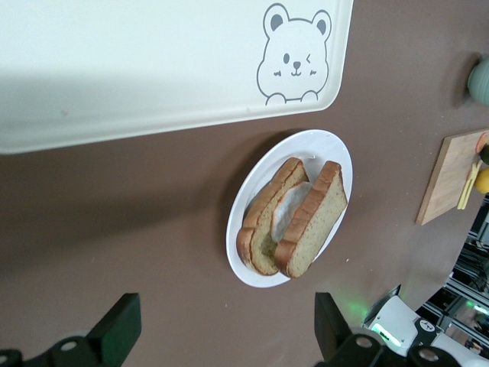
- Say how the jaws should travel, in their own frame, to arrive at the plate at (325, 153).
A. 11.4 cm left, then 8.6 cm down, then 23.8 cm forward
B. 11.4 cm right, then 8.6 cm down, then 23.8 cm forward
C. 11.4 cm right, then 8.6 cm up, then 23.8 cm forward
D. 11.4 cm left, then 8.6 cm up, then 23.8 cm forward
- C
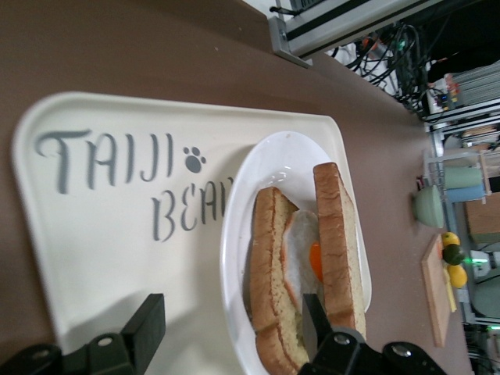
- Say how the jaws should travel, in their own frame, to arrive at the plate at (270, 169).
A. 2.6 cm left, then 7.2 cm down, then 10.1 cm forward
B. 2.6 cm left, then 7.2 cm up, then 10.1 cm forward
C. 2.6 cm right, then 7.2 cm down, then 10.1 cm forward
D. 2.6 cm right, then 7.2 cm up, then 10.1 cm forward
- D
